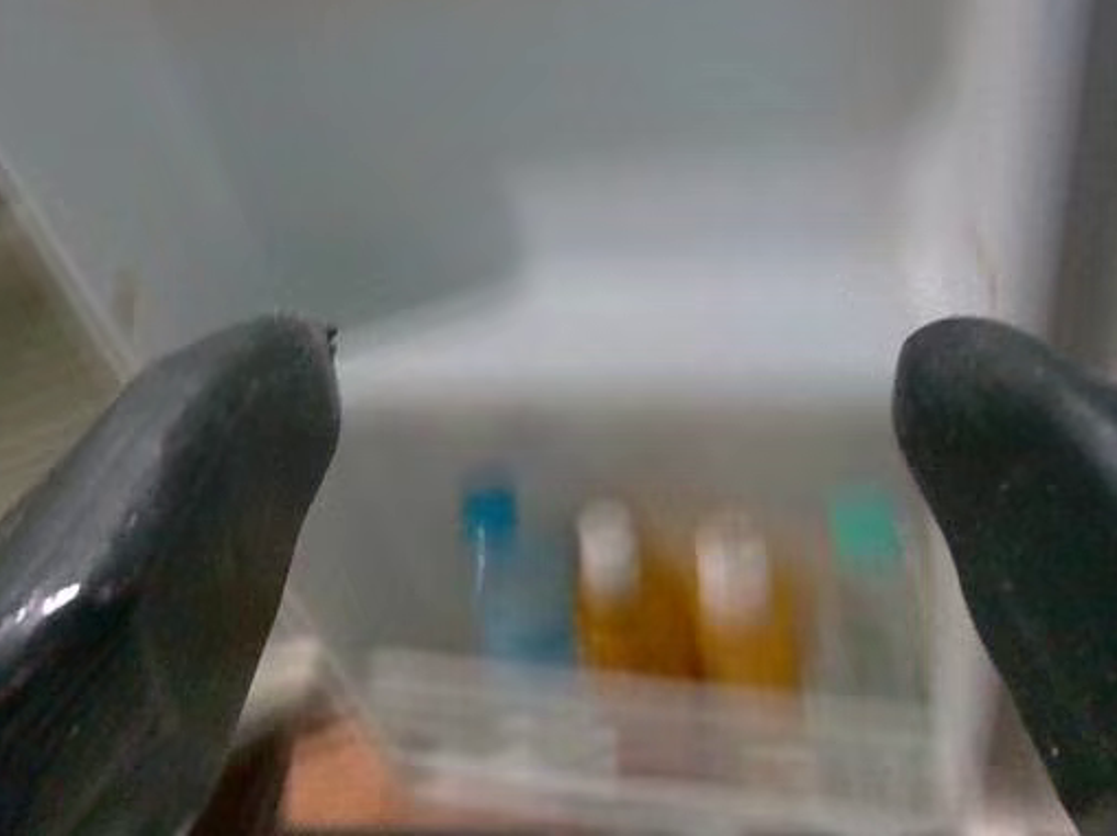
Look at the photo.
<question>gripper aperture needed for the bottle at 747,637?</question>
<answer>4.7 centimetres</answer>
<question>please estimate depth for the bottle at 747,637</question>
<answer>45.1 centimetres</answer>
